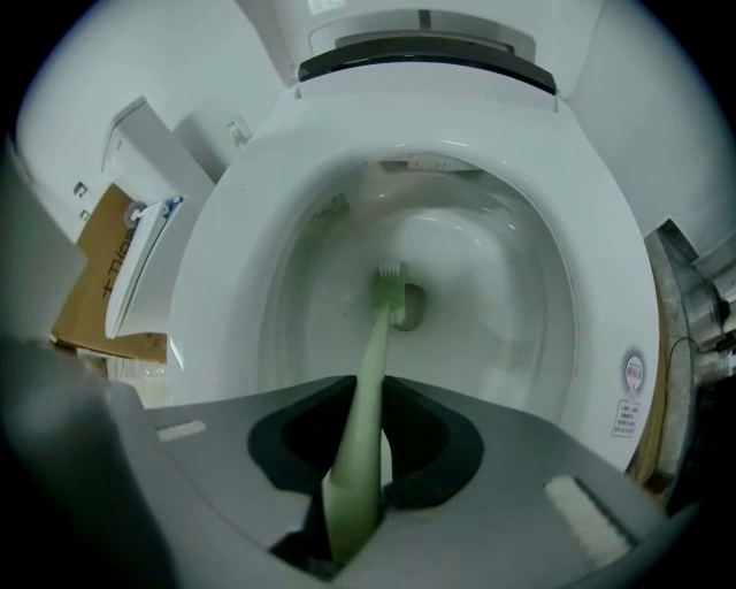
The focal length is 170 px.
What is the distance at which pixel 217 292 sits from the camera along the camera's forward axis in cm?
8.5

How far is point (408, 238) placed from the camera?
290mm

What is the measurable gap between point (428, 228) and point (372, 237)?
9.7 centimetres

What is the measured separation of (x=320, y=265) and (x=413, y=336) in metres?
0.205

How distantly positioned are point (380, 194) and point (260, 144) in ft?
0.576

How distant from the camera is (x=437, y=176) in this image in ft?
0.668

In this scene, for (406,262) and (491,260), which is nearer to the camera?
(491,260)

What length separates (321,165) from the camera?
0.404ft

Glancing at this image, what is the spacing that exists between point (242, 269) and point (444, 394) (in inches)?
5.26

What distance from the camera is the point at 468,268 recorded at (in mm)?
268

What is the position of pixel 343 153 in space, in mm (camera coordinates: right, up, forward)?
(-24, 119, 126)

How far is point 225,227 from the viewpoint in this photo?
0.097 metres

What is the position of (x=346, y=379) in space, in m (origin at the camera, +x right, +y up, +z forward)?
(-0.015, -0.053, 0.097)

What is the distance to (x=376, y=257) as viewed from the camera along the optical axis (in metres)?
0.293

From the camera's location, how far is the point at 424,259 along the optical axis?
0.298m

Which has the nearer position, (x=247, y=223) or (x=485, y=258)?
(x=247, y=223)

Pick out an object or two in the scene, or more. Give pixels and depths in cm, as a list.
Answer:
- brush handle (366, 403): 9.4 cm
